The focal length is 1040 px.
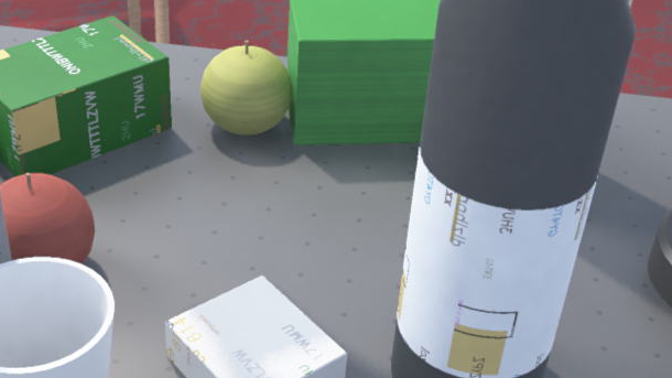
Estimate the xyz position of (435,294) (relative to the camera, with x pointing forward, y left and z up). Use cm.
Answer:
(53.5, -5.1, -5.4)

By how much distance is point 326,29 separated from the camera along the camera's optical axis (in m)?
0.750

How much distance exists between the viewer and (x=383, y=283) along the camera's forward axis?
0.671m

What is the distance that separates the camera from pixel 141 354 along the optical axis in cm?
60.8

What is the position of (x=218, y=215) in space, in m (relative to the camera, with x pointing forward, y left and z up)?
(0.716, 0.081, -0.018)

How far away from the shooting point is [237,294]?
61.1 centimetres

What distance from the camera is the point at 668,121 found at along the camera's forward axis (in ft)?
2.783

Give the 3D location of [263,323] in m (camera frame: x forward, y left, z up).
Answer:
(0.594, 0.041, -0.077)

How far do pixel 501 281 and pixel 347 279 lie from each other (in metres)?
0.176

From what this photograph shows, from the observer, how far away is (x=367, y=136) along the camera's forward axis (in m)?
0.792

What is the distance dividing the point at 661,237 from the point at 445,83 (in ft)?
0.880

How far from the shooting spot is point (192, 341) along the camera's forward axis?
57.9cm

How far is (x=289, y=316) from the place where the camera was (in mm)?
599

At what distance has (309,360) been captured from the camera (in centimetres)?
57.3
